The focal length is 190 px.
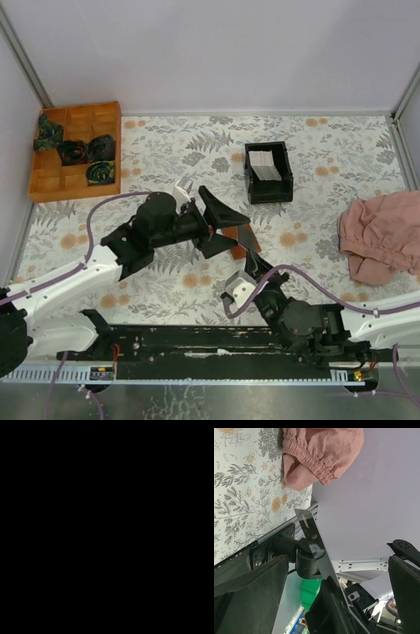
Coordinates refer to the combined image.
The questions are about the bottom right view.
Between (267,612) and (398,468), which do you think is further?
(398,468)

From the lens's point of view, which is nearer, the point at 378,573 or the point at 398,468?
the point at 398,468

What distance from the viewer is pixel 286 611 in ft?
2.48

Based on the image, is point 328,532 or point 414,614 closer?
point 414,614

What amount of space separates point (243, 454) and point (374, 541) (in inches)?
22.67

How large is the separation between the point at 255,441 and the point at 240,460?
0.05 m

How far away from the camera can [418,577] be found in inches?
3.42

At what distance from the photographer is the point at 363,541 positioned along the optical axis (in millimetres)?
764

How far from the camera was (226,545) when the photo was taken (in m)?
0.36

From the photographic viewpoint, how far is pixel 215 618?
0.07 m

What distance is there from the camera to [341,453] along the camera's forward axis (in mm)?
478

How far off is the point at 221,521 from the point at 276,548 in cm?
18.2

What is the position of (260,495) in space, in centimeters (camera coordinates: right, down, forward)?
(-11.9, -7.6, 41.5)

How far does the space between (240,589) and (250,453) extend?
333mm

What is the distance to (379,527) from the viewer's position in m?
0.71

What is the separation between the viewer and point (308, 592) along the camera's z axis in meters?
0.84

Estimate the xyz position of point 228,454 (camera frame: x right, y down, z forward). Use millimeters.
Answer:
(-138, -121, 312)
